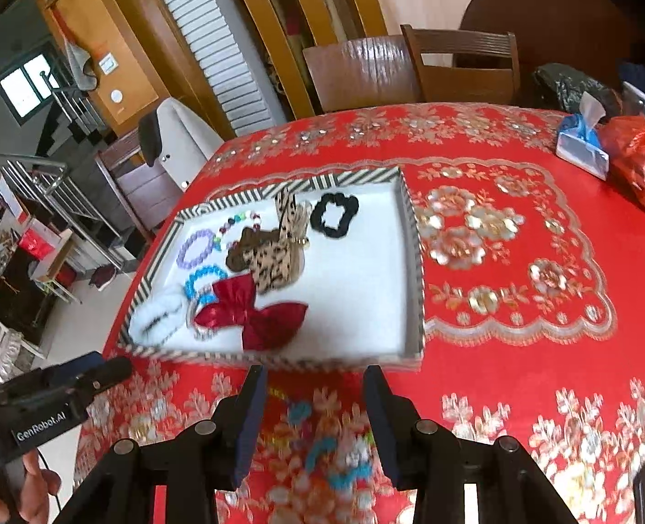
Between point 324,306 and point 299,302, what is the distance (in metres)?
0.02

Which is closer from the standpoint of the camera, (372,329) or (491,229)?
(372,329)

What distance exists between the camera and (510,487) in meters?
0.04

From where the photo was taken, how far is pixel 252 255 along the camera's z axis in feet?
0.82

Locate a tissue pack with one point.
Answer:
(580, 137)

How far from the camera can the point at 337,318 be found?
0.25 meters

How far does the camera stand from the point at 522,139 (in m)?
0.37

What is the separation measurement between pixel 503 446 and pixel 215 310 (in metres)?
0.25

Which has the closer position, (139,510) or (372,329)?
(139,510)

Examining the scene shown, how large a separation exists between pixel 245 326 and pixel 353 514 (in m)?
0.18

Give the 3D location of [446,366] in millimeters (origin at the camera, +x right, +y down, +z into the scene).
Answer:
(99, 80, 197)

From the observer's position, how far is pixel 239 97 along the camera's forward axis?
974 mm

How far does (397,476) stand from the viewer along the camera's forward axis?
0.06 metres

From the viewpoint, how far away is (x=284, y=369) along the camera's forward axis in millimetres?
230

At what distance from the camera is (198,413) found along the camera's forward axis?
220 mm

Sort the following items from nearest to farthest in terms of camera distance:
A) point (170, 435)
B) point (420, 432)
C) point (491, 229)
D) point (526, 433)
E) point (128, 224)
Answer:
point (420, 432) → point (526, 433) → point (170, 435) → point (491, 229) → point (128, 224)

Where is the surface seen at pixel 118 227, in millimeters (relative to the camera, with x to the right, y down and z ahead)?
(-1664, -347, 1887)

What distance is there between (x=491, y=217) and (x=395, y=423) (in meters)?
0.29
